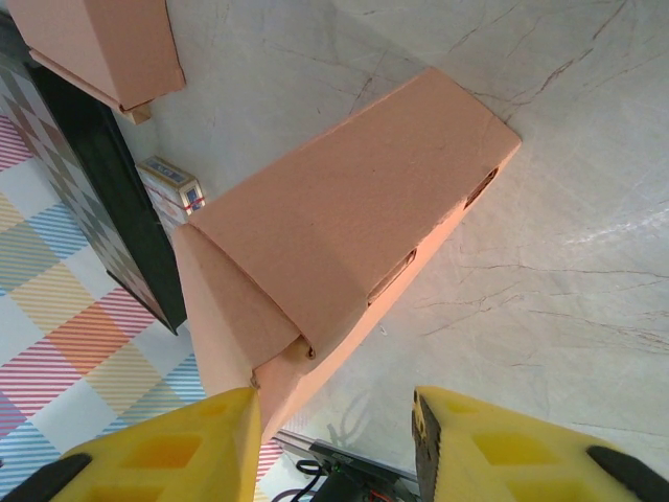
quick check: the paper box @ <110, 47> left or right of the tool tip Pretty sure it's left.
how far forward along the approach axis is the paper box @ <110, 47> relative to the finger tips 158 millimetres more.
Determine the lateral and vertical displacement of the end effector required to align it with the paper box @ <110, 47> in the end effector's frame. Shift 112 millimetres left and 75 millimetres up.
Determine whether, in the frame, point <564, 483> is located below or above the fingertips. In the frame, point <564, 483> is below the fingertips.
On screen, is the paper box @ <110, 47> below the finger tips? No.
